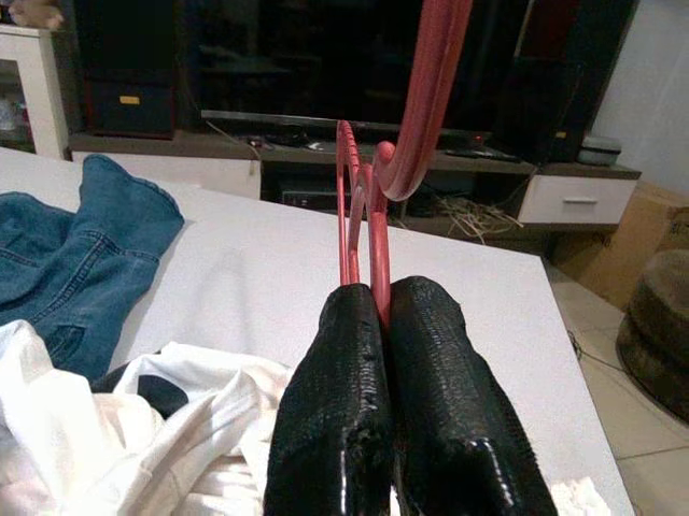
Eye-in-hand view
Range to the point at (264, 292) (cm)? Maybe 41.3 centimetres.
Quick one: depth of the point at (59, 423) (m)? Looks like 0.191 metres.
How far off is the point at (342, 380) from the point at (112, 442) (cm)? ~17.9 centimetres
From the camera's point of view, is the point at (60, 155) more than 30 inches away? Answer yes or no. Yes
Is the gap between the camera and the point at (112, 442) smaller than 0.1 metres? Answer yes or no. No
